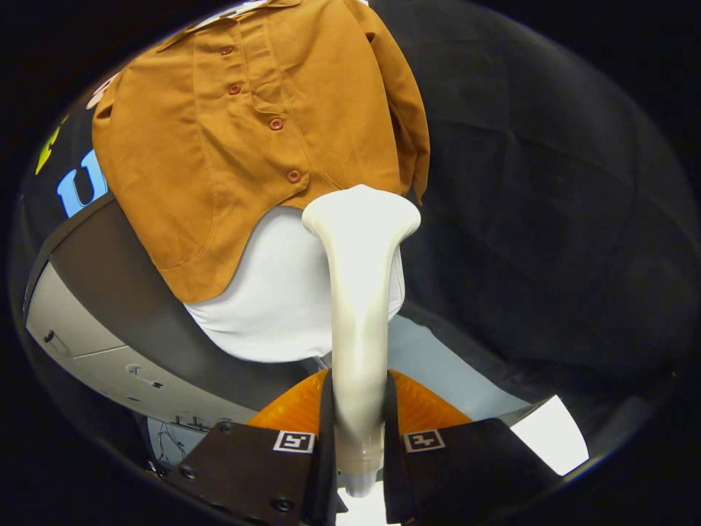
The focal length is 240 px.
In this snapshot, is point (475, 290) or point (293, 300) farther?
point (475, 290)

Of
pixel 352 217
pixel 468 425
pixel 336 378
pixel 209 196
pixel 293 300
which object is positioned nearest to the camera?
pixel 468 425

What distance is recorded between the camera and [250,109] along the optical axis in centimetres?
19.1

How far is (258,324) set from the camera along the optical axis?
33.2cm

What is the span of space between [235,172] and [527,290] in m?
0.725

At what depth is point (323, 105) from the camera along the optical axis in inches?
8.56

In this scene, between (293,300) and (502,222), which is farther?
(502,222)

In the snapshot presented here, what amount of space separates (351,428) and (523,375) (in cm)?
92.9

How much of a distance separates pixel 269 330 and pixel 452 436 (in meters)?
0.336

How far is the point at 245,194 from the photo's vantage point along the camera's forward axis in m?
0.239

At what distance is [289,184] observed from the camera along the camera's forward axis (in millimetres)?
247

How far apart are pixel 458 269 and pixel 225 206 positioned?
73.1 centimetres

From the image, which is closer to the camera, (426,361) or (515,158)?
(515,158)

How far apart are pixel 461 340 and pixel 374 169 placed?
36.58 inches

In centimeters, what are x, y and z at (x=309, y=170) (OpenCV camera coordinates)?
(-4.6, -11.8, 24.6)

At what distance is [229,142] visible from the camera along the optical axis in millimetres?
202

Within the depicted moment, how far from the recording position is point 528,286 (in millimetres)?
530

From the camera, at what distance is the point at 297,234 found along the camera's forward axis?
0.936ft

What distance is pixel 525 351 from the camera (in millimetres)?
602

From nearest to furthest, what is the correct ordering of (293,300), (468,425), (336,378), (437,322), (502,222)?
(468,425), (336,378), (293,300), (502,222), (437,322)

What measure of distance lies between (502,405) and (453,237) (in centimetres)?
87.7

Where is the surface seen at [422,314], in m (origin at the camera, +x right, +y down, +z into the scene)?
(0.337, 0.276, 1.064)

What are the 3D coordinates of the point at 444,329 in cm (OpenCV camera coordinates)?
(42.1, 33.9, 98.1)
